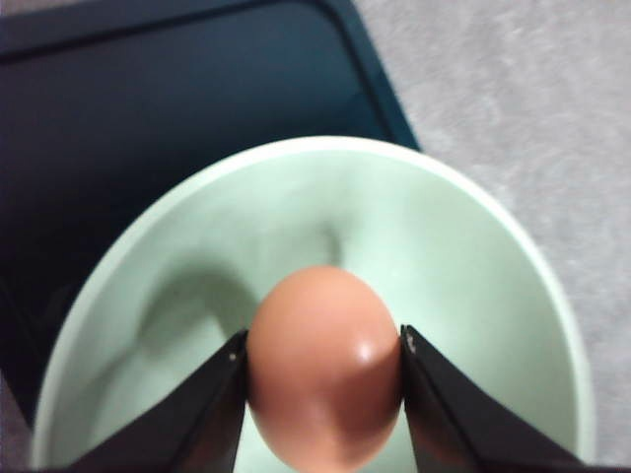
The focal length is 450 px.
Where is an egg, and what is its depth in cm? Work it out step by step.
Position in the image: (322, 345)
Endpoints: (248, 369), (399, 369)
Apparent span = 399 − 248 = 151 px
Real span ≈ 3.7 cm
Distance from the camera = focal length × real span ÷ apparent span = 450 × 3.7 ÷ 151 = 11.0 cm
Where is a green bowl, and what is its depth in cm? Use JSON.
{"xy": [369, 207], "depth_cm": 13.9}
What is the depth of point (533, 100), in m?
0.228
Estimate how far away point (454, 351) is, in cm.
15.4
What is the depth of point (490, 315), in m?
0.143
